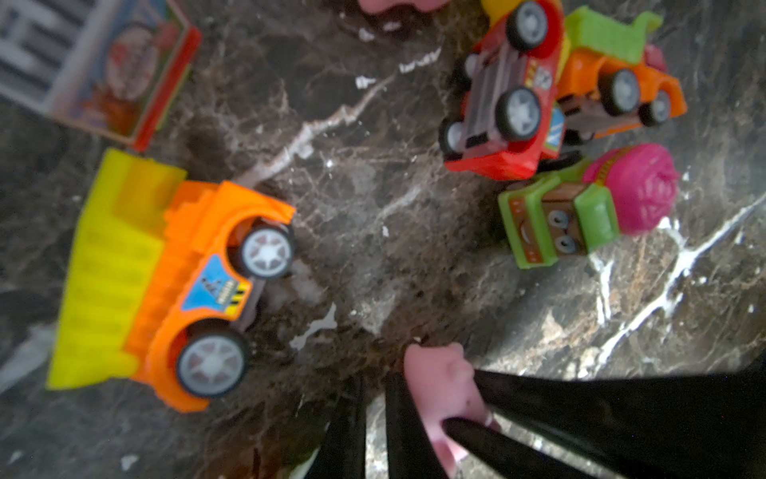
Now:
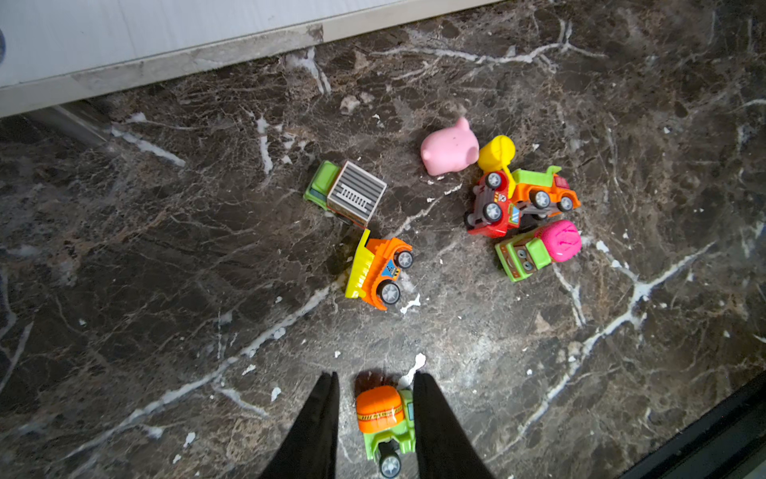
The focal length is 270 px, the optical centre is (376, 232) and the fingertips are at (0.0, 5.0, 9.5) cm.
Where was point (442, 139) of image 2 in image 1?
out of view
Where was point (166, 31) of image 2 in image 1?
out of view
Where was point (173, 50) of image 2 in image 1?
out of view
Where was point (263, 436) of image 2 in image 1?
out of view
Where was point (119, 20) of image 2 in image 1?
out of view
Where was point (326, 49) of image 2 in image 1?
out of view
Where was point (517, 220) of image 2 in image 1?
[557, 142]
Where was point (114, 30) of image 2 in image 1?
out of view
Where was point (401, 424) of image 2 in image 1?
out of view
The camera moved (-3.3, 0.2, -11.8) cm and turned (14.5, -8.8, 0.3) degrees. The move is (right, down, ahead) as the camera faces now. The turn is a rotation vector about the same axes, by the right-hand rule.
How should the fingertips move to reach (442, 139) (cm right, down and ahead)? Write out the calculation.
Match in image 1: out of view, so can't triangulate
Depth ≈ 19.3 cm
Right of the camera ≈ 4.8 cm
Down from the camera ≈ -6.3 cm
Offset = (right, down, depth) - fingertips = (4.8, -6.3, 19.3) - (0.0, 5.0, 9.5) = (4.8, -11.3, 9.8) cm
Between the fingers? no
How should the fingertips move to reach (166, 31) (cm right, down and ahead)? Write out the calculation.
Match in image 1: out of view, so can't triangulate
Depth ≈ 12.8 cm
Right of the camera ≈ -10.0 cm
Down from the camera ≈ -9.0 cm
Offset = (right, down, depth) - fingertips = (-10.0, -9.0, 12.8) - (0.0, 5.0, 9.5) = (-10.0, -14.0, 3.3) cm
Between the fingers? no
